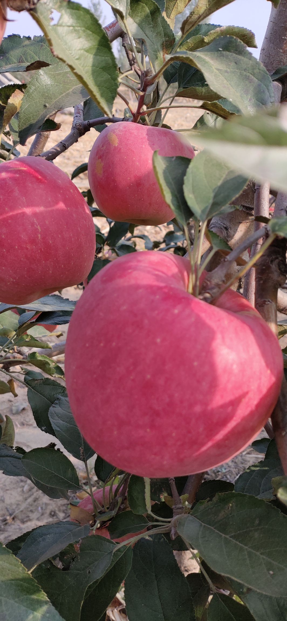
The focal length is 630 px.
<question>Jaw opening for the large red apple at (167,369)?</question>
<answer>8.7 centimeters or so.</answer>
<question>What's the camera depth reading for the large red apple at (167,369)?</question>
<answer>The depth is 25.1 centimeters.</answer>
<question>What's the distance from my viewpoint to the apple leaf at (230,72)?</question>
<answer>The apple leaf at (230,72) sits about 30.8 centimeters away.</answer>
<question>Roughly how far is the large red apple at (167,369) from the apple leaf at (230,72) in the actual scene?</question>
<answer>roughly 15.5 centimeters</answer>
